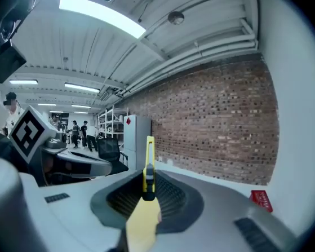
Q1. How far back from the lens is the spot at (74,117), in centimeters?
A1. Approximately 371.3 cm

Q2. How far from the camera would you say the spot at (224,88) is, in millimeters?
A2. Approximately 1163 mm

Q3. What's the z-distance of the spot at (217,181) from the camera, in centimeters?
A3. Approximately 115.1 cm

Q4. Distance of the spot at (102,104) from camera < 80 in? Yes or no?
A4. No

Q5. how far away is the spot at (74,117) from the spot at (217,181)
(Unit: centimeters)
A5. Approximately 657.5 cm

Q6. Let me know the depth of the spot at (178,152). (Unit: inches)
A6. Approximately 66.4 in

